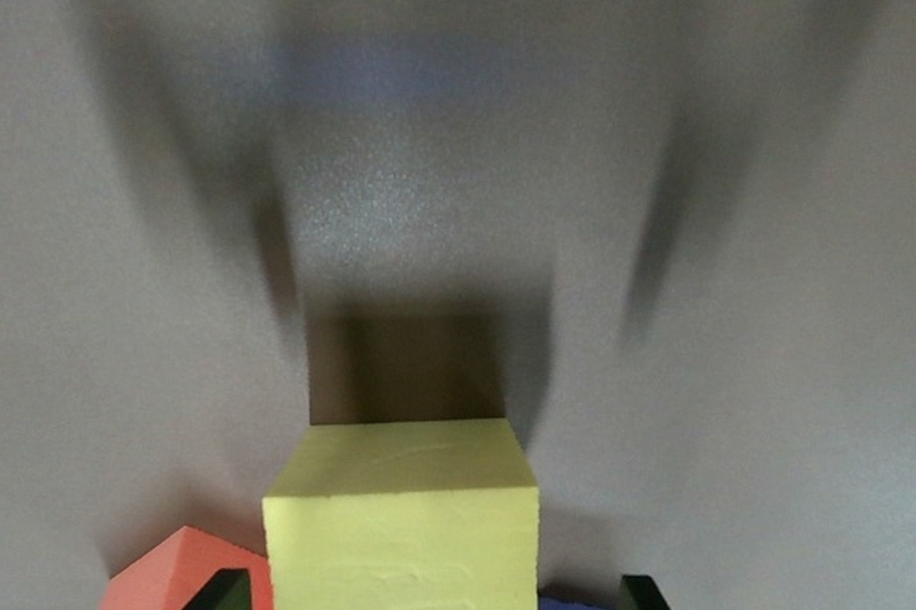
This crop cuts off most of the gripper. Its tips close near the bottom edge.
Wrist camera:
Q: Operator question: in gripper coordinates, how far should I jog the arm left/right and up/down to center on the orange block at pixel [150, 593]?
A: left: 106 mm and down: 23 mm
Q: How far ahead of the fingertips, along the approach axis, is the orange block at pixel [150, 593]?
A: 56 mm
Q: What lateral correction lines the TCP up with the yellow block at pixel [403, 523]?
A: left: 6 mm
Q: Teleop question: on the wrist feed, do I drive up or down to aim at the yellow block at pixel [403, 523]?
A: up
